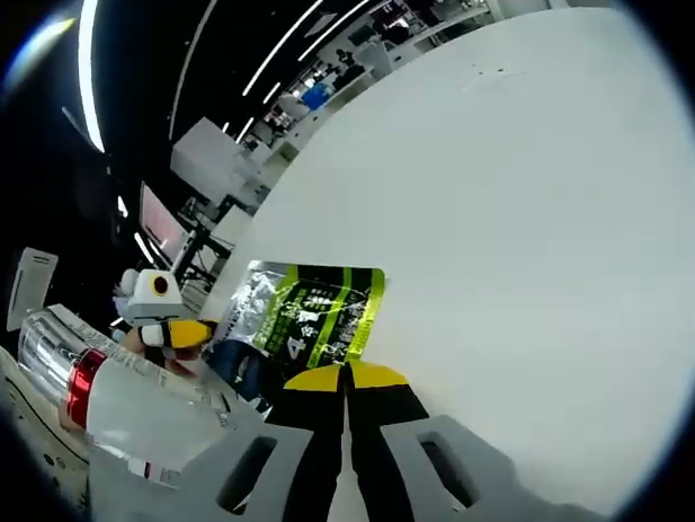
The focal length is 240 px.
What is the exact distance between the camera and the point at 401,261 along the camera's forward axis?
141 millimetres

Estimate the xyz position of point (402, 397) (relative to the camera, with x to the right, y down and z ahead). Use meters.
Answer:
(0.021, 0.051, 0.077)

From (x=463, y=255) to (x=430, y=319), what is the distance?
0.120 feet

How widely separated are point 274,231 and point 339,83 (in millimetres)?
2386

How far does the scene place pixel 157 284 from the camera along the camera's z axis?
0.237 m

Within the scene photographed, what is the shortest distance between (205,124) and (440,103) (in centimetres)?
501.8

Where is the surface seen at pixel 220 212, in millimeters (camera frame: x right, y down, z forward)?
(-2251, -854, 3736)

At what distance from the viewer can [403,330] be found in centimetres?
11.3

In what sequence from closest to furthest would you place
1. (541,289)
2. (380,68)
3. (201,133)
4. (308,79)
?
(541,289) → (380,68) → (201,133) → (308,79)

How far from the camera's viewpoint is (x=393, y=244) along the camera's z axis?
0.155 metres

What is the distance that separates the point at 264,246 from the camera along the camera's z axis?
38.8 centimetres

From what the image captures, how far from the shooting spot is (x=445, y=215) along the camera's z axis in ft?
0.441

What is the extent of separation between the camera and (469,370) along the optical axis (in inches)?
3.09

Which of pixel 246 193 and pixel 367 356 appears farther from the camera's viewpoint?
pixel 246 193

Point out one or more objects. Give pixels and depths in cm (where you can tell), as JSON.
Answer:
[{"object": "white table", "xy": [531, 213], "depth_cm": 9.1}, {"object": "white bottle", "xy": [114, 410]}]

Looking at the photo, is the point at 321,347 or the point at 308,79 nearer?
the point at 321,347

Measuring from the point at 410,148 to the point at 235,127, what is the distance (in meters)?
5.691

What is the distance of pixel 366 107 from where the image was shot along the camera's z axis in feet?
1.678
